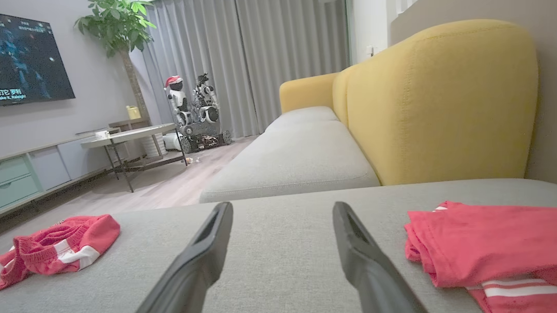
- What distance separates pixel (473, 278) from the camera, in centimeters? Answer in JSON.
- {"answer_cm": 22.2}
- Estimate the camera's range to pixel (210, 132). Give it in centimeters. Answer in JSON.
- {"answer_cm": 363.6}
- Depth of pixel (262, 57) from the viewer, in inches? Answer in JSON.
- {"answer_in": 147.1}
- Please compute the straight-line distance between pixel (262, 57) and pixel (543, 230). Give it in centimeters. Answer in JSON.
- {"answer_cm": 380.2}
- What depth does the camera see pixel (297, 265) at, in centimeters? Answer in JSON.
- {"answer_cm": 30.6}
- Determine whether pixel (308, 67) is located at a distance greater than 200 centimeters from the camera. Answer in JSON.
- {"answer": true}
